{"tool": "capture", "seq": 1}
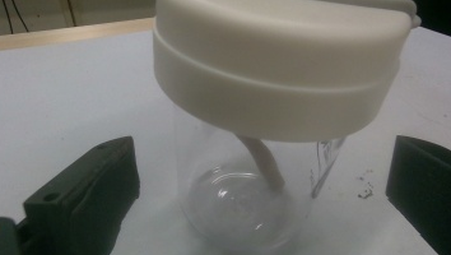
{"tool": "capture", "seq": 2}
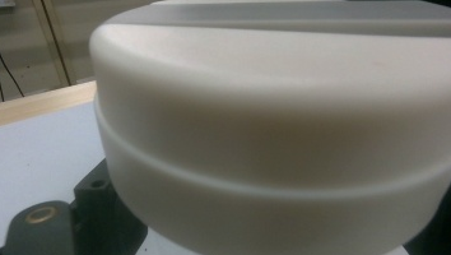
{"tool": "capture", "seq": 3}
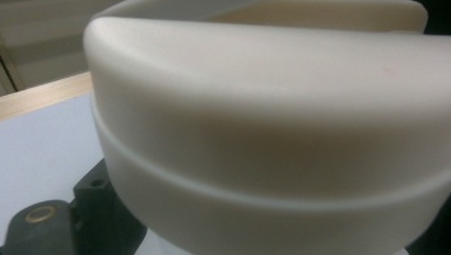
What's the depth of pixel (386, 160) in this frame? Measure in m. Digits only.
0.038
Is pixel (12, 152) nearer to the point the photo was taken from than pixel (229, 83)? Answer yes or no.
No.
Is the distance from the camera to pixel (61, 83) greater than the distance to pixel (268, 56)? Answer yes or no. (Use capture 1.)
Yes.
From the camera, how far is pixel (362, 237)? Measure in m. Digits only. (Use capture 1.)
0.150
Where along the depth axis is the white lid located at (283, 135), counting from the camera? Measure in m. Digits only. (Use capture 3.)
0.035
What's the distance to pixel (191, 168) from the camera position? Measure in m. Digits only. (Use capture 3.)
0.040
